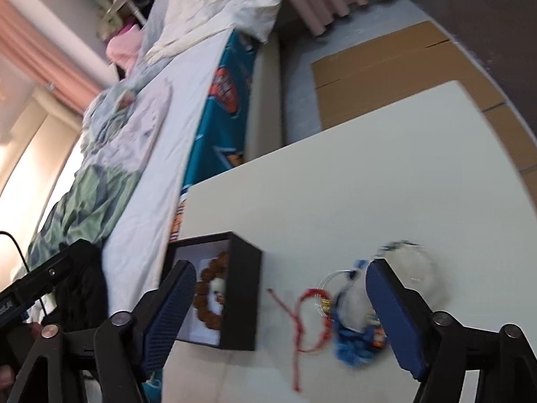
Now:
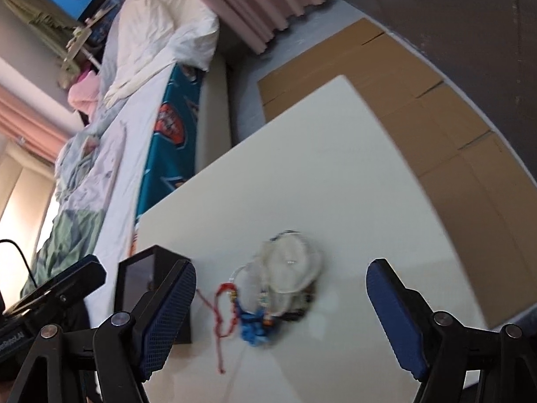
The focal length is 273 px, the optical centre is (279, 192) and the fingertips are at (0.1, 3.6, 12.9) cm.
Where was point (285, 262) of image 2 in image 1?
[408, 278]
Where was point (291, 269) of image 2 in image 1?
[416, 286]
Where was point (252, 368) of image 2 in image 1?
[336, 390]
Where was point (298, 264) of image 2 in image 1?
[423, 282]
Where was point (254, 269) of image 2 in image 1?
[362, 279]
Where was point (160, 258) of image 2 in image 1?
[233, 248]
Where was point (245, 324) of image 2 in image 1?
[345, 341]
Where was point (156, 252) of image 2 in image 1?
[231, 239]
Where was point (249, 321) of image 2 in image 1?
[350, 338]
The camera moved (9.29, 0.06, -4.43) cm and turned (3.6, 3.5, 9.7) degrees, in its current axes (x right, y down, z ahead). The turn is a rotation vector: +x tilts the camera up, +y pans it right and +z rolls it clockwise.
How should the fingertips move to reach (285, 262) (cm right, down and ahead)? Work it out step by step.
In image 1: (408, 278)
Lens distortion: too large to triangulate
Depth ≈ 23.1 cm
Right of the camera = (x - centre x) * depth / focal length = (285 - 279) * 23.1 / 273 = 0.5 cm
Down from the camera = (y - centre y) * depth / focal length = (262 - 192) * 23.1 / 273 = 5.9 cm
Offset = (right, down, depth) - fingertips = (0.5, 5.9, 23.1) - (0.1, 3.6, 12.9) = (0.4, 2.3, 10.2) cm
Between the fingers? no
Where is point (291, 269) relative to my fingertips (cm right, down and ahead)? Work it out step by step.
In image 1: (416, 286)
Lens distortion: too large to triangulate
Depth ≈ 22.6 cm
Right of the camera = (x - centre x) * depth / focal length = (291 - 279) * 22.6 / 273 = 1.0 cm
Down from the camera = (y - centre y) * depth / focal length = (269 - 192) * 22.6 / 273 = 6.4 cm
Offset = (right, down, depth) - fingertips = (1.0, 6.4, 22.6) - (0.1, 3.6, 12.9) = (0.9, 2.8, 9.7) cm
Between the fingers? no
